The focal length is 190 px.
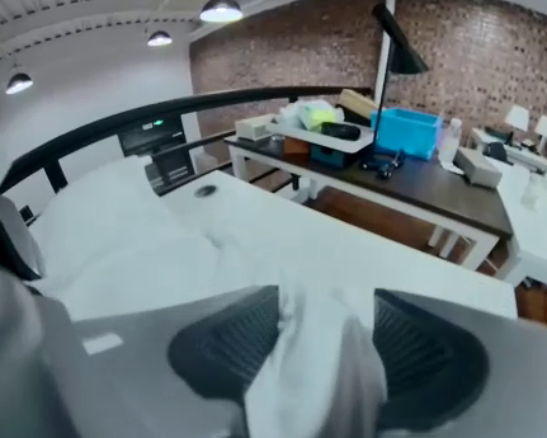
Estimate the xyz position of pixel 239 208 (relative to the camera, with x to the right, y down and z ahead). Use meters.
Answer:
(-0.078, -0.022, 0.441)

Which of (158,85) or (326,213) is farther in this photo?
(158,85)

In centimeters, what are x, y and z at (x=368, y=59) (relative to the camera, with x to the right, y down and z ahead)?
(113.2, -208.8, 176.7)

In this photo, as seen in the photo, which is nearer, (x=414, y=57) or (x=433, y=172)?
(x=414, y=57)

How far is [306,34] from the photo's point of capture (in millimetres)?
2146

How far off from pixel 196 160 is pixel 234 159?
6213mm

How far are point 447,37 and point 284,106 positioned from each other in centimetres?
274.7

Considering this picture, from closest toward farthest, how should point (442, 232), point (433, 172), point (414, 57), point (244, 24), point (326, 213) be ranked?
point (414, 57), point (433, 172), point (442, 232), point (326, 213), point (244, 24)

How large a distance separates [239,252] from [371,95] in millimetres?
2728

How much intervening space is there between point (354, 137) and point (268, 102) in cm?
352.2

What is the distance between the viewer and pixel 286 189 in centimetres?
173.5

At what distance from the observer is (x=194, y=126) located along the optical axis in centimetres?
581.8

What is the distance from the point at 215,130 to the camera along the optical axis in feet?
17.454

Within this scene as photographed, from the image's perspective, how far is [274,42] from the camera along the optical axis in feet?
8.490

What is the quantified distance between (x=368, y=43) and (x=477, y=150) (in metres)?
1.927

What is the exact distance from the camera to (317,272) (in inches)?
11.21

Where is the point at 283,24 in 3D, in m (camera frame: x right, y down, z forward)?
(-0.036, -3.183, 2.284)

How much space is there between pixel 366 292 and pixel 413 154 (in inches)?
26.95

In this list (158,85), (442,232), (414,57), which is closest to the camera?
(414,57)

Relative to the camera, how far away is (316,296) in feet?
0.828

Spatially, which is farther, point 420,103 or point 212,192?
point 420,103

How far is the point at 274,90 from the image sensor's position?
1075 mm

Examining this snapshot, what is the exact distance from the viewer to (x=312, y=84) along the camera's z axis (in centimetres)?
254.8
